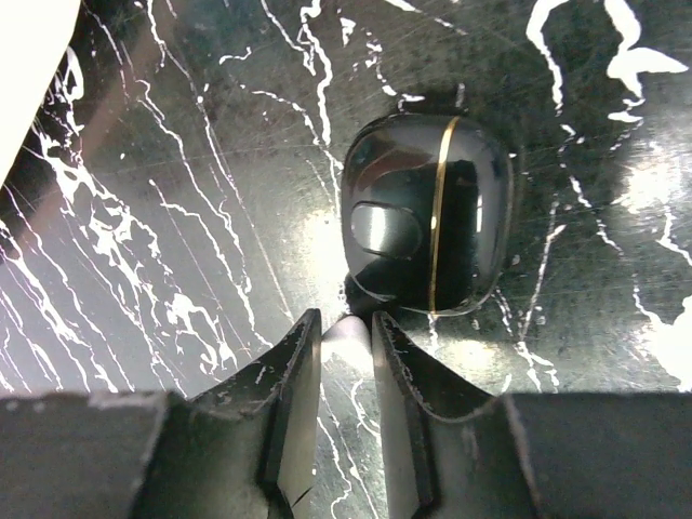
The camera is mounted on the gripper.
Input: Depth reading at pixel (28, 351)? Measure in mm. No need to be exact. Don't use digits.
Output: Three hundred sixteen millimetres.
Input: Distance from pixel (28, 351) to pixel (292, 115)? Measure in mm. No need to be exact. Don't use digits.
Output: Three hundred eleven millimetres.
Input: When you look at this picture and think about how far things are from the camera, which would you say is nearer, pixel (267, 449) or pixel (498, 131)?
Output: Pixel (267, 449).
